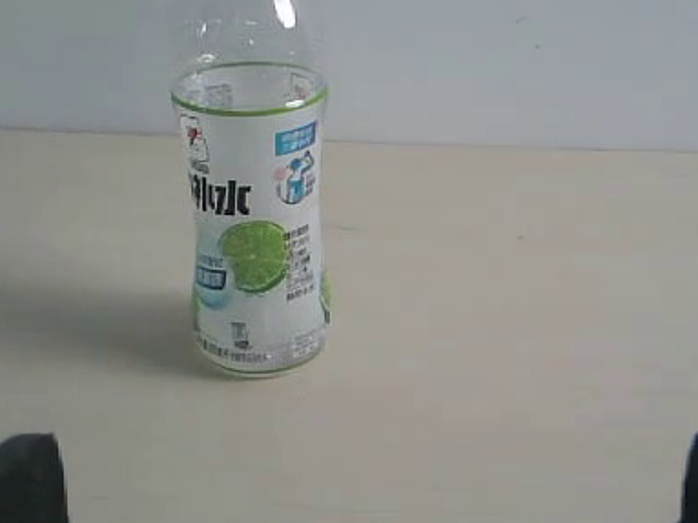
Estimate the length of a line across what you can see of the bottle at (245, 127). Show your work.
True size ≈ 6.2 cm
Edge pixels: (179, 128), (321, 126)
Size in the image = √((321 − 179)² + (128 − 126)²) = 142 px
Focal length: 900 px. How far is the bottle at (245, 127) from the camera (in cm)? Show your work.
Depth = focal length × true size ÷ size in the image = 900 × 6.2 ÷ 142 = 39.3 cm
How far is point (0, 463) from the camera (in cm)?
9.6
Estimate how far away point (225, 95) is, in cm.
37.6
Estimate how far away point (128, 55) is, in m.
0.681
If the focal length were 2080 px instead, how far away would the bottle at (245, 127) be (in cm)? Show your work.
Depth = focal length × true size ÷ size in the image = 2080 × 6.2 ÷ 142 = 90.8 cm
